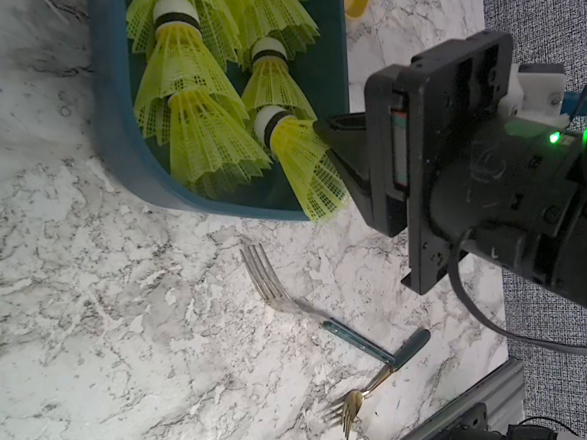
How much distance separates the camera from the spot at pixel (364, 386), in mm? around 392mm
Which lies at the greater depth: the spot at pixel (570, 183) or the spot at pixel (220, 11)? the spot at pixel (220, 11)
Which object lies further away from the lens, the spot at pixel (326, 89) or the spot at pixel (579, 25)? the spot at pixel (579, 25)
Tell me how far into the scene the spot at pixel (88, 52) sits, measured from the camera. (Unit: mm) around 260mm
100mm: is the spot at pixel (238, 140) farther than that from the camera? yes
